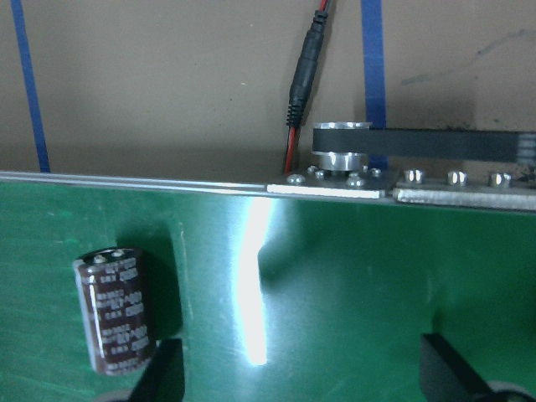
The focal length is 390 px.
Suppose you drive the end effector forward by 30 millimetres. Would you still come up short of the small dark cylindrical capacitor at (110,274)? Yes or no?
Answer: No.
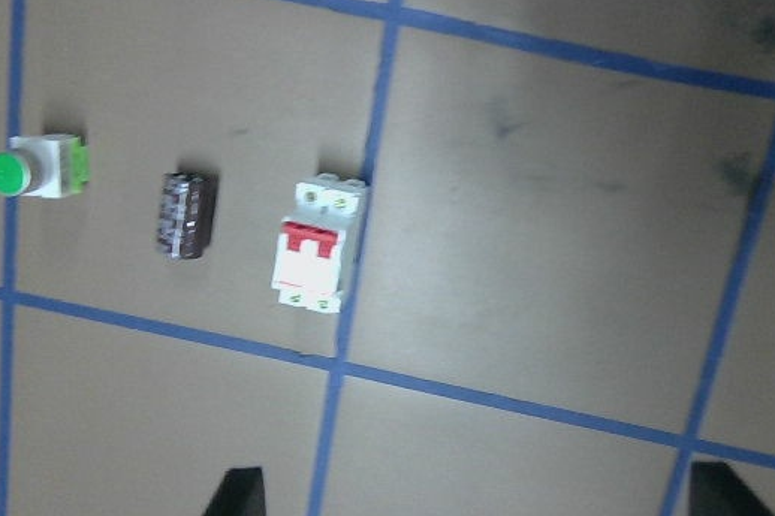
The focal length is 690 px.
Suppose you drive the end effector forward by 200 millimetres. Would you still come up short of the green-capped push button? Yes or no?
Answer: Yes.
